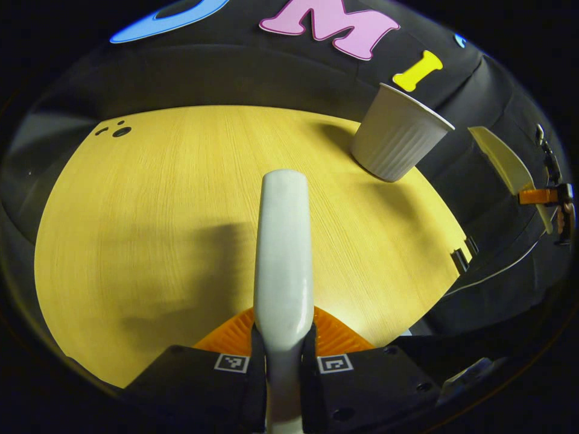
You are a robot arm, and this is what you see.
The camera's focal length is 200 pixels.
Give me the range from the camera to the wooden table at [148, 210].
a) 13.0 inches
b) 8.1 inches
b) 8.1 inches
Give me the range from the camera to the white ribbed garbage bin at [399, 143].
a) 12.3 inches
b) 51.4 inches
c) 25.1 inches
a) 12.3 inches
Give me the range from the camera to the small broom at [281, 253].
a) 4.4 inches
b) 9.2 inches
a) 4.4 inches
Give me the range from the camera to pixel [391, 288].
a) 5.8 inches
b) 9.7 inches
b) 9.7 inches
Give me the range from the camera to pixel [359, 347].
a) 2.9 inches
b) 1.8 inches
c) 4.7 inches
a) 2.9 inches
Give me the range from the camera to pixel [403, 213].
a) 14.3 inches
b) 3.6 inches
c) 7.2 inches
a) 14.3 inches
